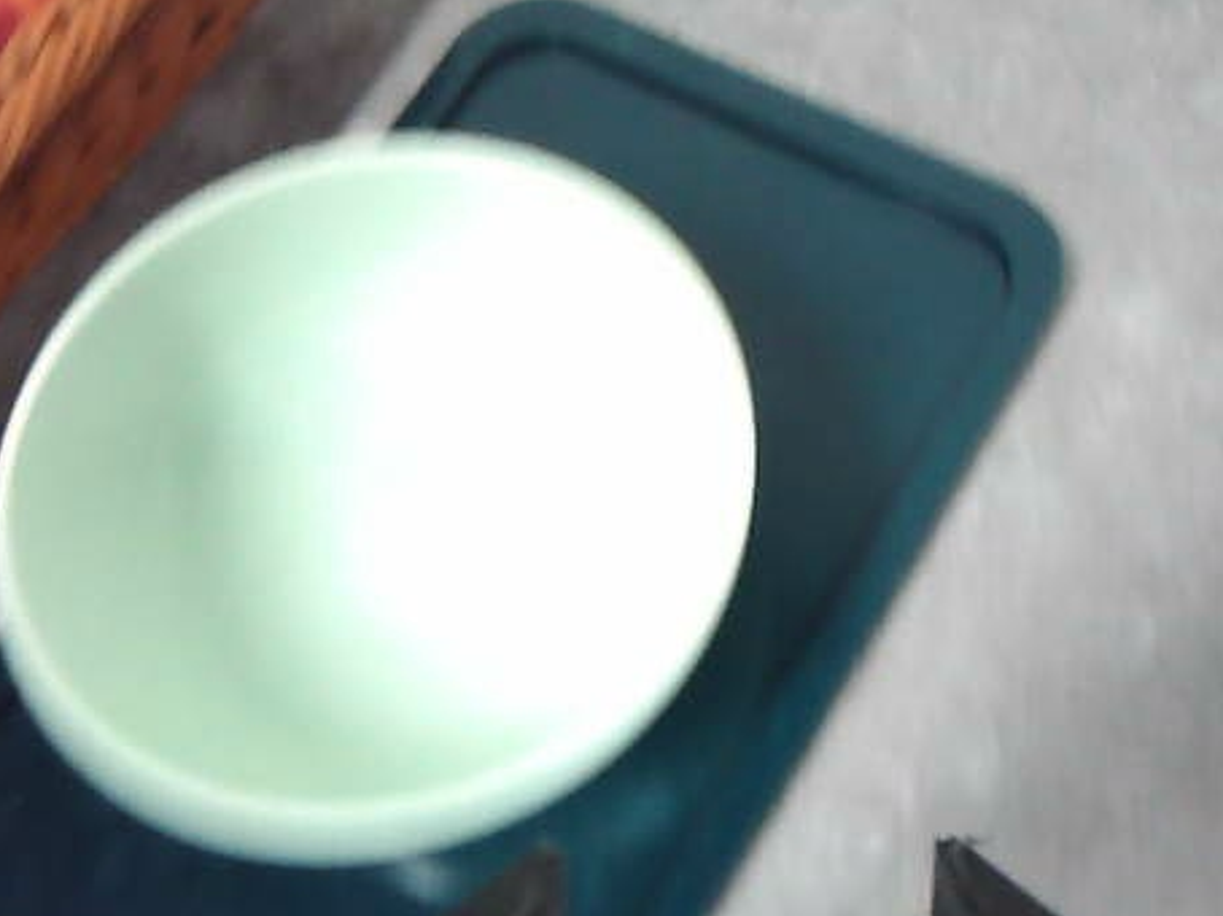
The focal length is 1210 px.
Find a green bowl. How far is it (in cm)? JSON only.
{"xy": [375, 475], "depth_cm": 26.7}
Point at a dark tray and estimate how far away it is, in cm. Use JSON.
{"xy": [890, 284], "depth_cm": 28.4}
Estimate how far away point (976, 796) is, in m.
0.25
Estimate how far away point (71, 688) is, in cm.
21.1
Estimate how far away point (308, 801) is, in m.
0.20
